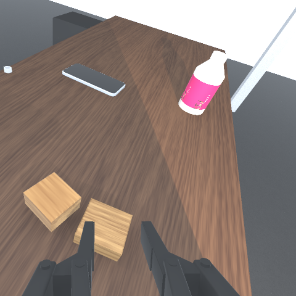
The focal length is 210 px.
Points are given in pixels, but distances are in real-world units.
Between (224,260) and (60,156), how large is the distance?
0.263 metres

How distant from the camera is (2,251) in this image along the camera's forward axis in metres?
0.192

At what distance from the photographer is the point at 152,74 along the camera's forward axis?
0.617 meters

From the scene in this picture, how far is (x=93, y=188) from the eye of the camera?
0.285 meters

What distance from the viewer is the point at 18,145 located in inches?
11.39

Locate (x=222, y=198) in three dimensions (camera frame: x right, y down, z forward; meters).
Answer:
(0.113, 0.080, 0.359)

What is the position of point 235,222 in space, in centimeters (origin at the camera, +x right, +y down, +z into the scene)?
(12.1, 10.8, 33.2)

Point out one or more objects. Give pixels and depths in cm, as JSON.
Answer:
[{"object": "block", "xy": [106, 229], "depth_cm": 22.6}, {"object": "phone", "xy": [94, 79], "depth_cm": 48.5}, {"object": "bottle", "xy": [203, 84], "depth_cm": 47.2}]

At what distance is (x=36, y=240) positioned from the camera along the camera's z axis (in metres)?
0.212

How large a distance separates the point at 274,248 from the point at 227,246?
56.86 inches

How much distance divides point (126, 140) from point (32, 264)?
243 millimetres

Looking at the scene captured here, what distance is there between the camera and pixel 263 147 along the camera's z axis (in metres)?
2.332

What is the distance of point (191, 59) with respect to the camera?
2.650 feet

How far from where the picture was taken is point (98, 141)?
1.165 feet
